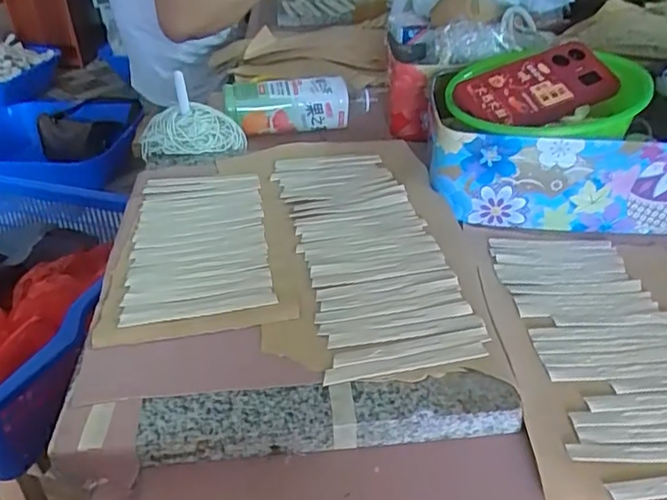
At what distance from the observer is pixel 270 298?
46.0 cm

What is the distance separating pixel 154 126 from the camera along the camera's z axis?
0.668 metres

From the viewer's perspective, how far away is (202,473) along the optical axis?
0.371 m

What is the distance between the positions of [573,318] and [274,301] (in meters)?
0.244

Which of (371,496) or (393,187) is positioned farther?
(393,187)

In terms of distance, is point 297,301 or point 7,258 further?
point 7,258

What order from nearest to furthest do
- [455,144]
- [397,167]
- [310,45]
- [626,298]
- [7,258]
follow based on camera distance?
[626,298] → [455,144] → [397,167] → [7,258] → [310,45]

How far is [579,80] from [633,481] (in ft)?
1.341

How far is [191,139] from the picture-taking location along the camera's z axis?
2.177 ft

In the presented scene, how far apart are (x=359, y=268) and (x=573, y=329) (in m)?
0.178

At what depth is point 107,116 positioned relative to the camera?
2.230m

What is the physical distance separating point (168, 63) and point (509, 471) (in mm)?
1158

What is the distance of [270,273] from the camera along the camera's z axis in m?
0.484

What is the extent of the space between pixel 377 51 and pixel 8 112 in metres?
1.771

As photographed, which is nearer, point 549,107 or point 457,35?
point 549,107

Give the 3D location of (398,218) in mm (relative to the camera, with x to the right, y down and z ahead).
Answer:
(61, -30, 547)

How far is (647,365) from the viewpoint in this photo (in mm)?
434

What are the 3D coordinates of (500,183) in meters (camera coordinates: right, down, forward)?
(0.160, -0.064, 0.560)

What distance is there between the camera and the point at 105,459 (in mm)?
360

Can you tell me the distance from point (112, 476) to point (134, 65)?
1.146 meters

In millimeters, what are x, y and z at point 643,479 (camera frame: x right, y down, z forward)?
(191, 141, 361)

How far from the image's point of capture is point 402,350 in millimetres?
418

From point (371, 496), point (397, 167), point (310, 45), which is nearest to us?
point (371, 496)
